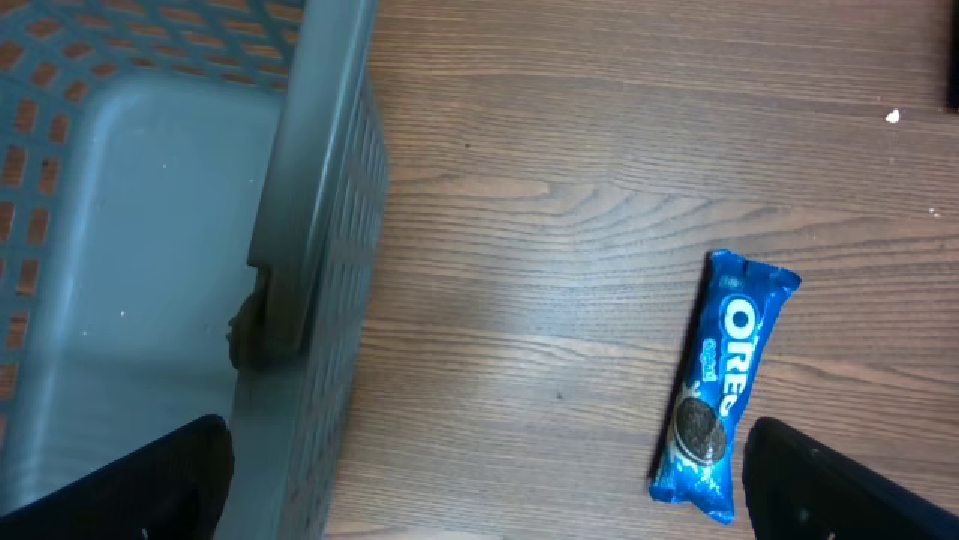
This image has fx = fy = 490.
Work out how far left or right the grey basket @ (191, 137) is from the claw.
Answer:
235 millimetres to the left.
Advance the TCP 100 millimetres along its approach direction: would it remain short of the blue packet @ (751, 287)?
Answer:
Yes.
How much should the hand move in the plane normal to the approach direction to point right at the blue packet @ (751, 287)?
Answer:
202 millimetres to the right, 99 millimetres down.
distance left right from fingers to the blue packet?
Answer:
202 millimetres to the right.
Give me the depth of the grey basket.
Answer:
388 millimetres.
